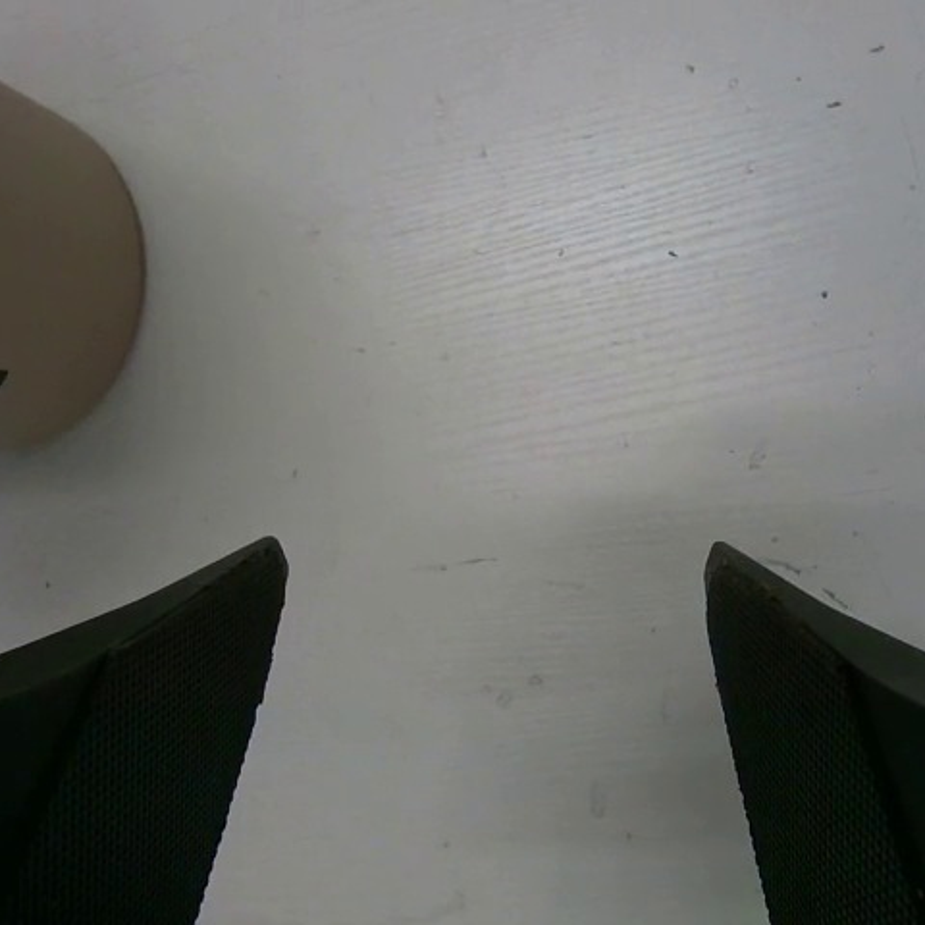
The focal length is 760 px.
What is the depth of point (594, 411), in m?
0.283
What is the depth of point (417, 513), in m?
0.303
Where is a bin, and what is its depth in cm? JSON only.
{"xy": [6, 270], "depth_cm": 25.5}
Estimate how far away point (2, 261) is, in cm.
25.3
